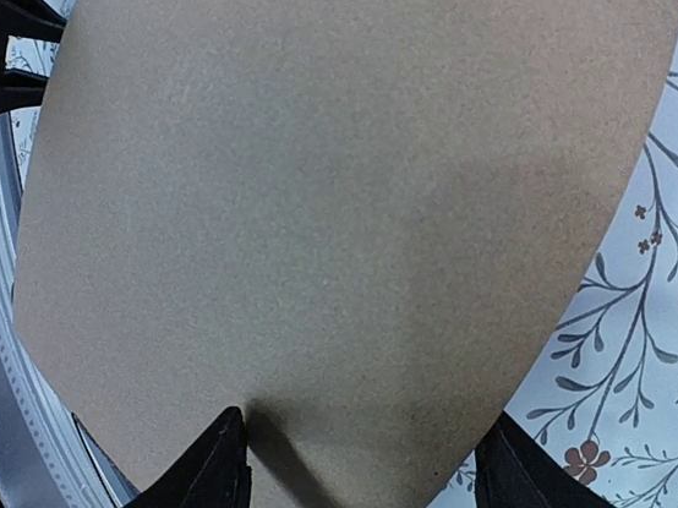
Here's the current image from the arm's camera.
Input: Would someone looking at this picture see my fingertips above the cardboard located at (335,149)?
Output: no
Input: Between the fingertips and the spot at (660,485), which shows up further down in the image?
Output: the spot at (660,485)
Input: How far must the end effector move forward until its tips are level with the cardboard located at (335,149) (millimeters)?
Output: roughly 17 mm
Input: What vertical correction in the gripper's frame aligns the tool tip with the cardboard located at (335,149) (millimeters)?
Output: up 64 mm
